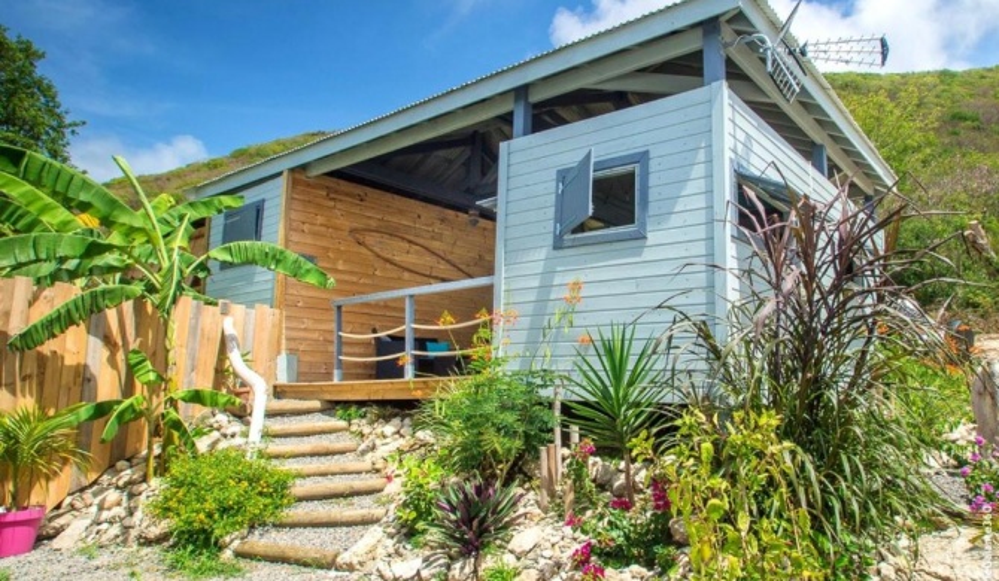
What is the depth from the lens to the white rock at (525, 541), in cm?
476.2
